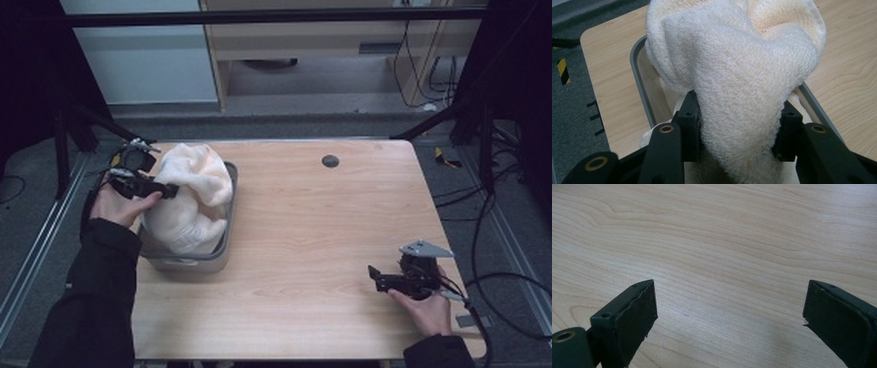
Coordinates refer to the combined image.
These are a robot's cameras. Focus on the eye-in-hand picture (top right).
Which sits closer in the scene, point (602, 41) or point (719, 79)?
point (719, 79)

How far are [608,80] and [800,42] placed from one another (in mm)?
340

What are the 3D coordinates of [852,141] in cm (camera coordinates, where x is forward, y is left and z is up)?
(26.8, -22.3, -8.0)

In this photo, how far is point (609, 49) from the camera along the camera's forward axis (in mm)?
339

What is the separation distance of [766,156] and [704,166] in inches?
1.21

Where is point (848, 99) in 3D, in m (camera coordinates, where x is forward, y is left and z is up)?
(0.289, -0.236, -0.014)

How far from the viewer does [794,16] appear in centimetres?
10.0

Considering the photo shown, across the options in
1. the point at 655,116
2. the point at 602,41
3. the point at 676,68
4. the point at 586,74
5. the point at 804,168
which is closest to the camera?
the point at 804,168

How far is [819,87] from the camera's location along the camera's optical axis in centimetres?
29.8

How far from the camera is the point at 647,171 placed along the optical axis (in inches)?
1.94

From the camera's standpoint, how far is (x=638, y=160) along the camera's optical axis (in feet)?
0.21

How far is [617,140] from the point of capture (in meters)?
0.28

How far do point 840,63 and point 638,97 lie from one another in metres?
0.38

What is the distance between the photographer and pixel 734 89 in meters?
0.08

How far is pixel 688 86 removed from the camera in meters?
0.11

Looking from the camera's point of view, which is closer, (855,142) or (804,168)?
(804,168)

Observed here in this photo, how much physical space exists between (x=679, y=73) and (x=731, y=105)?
0.04 meters
